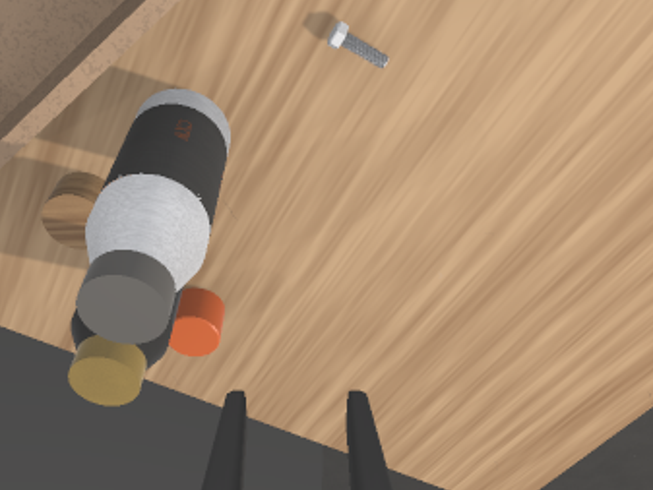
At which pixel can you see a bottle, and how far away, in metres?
[154,215], 0.231 metres

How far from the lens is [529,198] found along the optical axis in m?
0.34

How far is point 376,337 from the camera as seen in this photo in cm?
39.0

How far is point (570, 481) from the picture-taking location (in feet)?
5.51

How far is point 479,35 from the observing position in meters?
0.29

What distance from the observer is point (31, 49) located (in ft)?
0.94

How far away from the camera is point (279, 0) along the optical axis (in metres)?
0.28

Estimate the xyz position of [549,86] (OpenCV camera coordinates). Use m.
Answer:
(0.093, -0.066, 0.303)

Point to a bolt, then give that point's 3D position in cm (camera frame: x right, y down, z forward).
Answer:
(355, 45), at (1.1, -7.9, 28.4)

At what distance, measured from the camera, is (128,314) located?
0.718ft

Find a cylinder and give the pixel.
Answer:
[70, 208]

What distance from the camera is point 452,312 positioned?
1.243 feet

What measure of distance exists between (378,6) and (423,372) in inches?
8.40

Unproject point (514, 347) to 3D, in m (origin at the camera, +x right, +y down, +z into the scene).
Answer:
(0.105, 0.058, 0.394)
